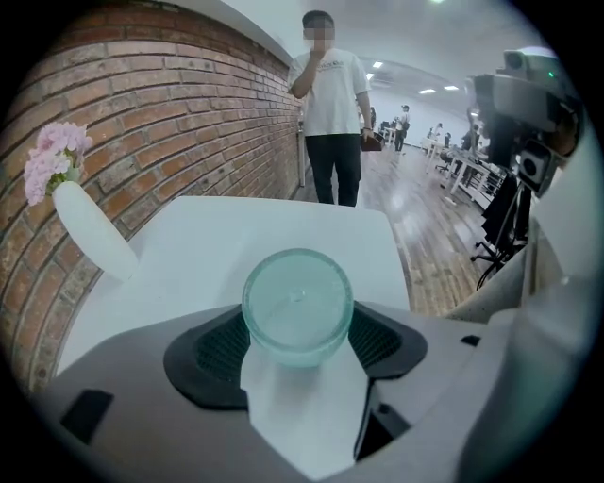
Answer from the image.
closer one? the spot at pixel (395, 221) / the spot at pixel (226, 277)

The spot at pixel (226, 277)

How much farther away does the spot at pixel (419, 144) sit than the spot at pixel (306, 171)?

1.631 m

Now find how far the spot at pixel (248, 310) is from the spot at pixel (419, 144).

6.559 m

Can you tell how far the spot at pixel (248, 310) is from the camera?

0.069 m

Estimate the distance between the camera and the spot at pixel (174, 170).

0.335 m

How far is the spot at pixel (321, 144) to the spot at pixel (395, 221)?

1.143 m

